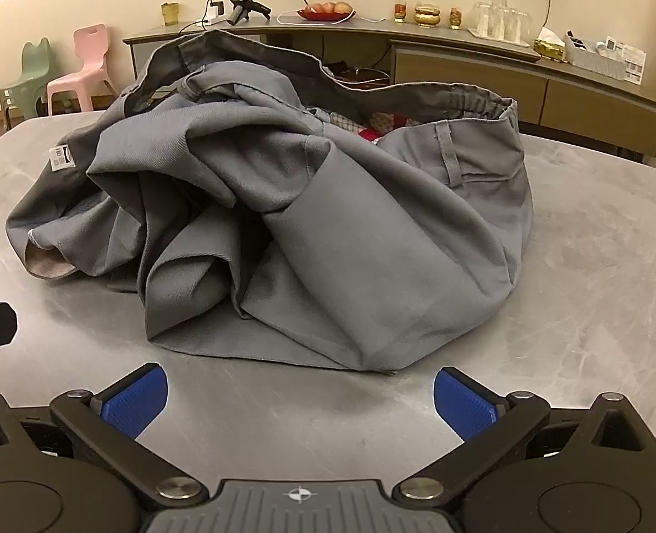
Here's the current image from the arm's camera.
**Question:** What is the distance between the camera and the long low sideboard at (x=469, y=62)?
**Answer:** 1.269 m.

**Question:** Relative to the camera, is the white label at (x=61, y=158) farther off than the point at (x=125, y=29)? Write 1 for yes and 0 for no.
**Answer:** 0

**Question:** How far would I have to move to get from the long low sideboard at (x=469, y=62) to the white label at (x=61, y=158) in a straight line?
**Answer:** 1.399 m.

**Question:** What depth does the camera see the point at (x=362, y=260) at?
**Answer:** 0.191 m.

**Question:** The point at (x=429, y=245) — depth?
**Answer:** 0.203 m.

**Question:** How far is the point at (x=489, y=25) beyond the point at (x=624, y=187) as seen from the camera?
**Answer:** 0.928 m.

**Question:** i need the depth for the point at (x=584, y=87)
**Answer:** 1.211 m.

